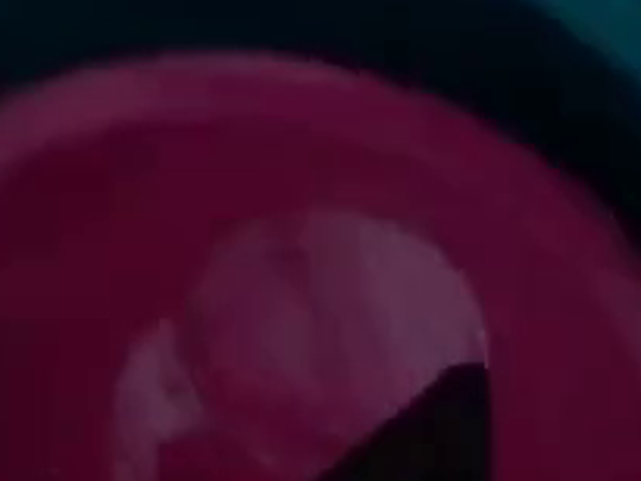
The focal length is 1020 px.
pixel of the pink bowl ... x=229, y=388
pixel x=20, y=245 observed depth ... 14 centimeters
